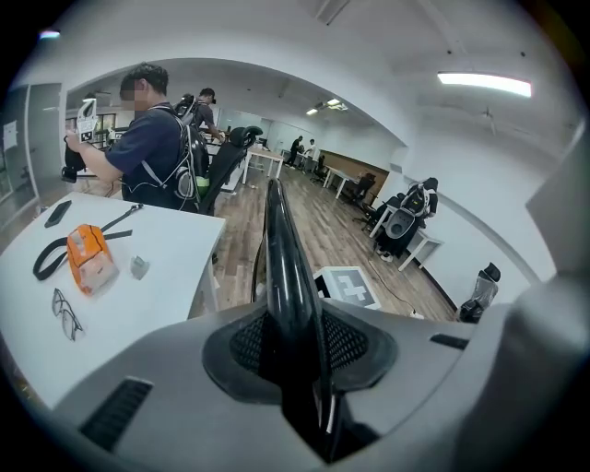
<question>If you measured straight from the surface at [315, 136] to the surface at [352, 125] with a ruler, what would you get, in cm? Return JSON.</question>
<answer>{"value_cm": 158.1}</answer>
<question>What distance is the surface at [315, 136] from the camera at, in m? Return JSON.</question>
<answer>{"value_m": 5.180}</answer>
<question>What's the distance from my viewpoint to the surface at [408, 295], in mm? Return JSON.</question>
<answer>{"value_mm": 1520}</answer>
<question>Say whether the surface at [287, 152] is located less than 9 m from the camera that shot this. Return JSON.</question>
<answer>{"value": true}</answer>
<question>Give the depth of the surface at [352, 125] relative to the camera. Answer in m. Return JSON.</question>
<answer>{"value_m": 4.277}</answer>
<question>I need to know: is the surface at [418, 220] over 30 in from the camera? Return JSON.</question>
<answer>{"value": true}</answer>
